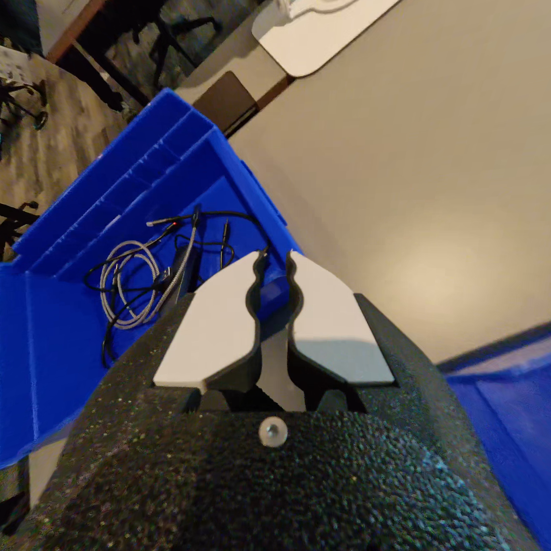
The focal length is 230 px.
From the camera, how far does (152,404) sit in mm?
58

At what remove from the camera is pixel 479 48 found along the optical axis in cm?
20.9

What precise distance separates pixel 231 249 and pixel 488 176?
234 millimetres

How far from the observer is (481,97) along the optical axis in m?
0.199

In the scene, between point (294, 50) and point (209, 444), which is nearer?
point (209, 444)

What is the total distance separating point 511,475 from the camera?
0.111 meters

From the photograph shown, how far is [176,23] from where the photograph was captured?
1.672 metres

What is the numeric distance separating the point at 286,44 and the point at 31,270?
1.407 ft

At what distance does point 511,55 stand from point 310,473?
33.5cm

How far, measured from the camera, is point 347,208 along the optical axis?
225mm

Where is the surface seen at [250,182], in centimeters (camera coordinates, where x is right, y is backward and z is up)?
(-2.0, -18.5, 7.5)

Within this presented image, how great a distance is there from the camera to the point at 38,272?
0.288 metres

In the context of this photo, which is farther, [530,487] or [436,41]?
[436,41]

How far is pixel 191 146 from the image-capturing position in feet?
0.828

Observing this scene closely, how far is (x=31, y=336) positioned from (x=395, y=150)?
1.368 feet

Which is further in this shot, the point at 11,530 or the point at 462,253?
the point at 11,530

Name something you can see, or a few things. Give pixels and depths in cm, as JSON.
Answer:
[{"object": "bench", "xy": [402, 178], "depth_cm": 21.0}, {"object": "blue bin", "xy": [74, 298], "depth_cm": 30.6}]

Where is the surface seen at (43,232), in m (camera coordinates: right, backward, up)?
(-0.258, -0.257, 0.048)
